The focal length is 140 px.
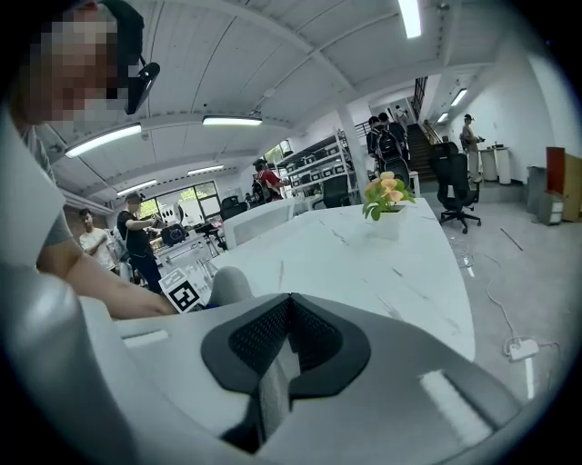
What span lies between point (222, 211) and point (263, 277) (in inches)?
74.04

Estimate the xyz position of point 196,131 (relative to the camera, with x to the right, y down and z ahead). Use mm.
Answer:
(-2072, -2093, 2267)

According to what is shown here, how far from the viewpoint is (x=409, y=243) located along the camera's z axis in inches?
9.52

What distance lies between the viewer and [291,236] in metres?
0.539

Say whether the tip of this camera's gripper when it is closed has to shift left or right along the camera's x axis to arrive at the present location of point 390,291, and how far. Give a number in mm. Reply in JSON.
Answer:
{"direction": "right", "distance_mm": 146}

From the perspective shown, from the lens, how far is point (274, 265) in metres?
0.344

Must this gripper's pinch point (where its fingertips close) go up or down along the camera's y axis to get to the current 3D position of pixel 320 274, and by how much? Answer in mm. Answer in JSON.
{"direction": "down", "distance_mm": 39}

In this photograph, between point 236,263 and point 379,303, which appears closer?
point 379,303

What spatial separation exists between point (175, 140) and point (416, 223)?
12.920ft

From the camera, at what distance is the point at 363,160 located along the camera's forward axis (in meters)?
2.676

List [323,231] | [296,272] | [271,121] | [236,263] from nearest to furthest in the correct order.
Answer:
[296,272], [236,263], [323,231], [271,121]

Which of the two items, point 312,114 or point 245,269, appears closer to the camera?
point 245,269

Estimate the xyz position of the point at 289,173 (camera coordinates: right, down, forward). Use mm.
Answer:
(-72, -1440, 3556)

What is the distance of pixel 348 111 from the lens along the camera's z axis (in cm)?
243.8

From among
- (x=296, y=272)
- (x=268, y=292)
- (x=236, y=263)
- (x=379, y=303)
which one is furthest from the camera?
(x=236, y=263)

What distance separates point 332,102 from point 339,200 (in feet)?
8.126

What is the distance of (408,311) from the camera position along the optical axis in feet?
0.391

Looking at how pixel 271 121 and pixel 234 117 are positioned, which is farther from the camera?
pixel 271 121

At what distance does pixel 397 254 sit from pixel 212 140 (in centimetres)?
420.3

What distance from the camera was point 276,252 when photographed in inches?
16.88

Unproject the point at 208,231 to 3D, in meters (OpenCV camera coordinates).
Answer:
(-1.549, 0.070, 2.323)

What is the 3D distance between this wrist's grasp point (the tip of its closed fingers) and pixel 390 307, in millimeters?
143

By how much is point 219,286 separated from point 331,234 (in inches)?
13.85

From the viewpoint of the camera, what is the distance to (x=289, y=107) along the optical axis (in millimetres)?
2595

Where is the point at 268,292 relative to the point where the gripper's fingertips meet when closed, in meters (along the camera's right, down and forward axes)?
(-0.038, 0.071, 0.138)

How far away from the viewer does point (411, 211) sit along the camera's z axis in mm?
401

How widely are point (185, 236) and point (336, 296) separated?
1825mm
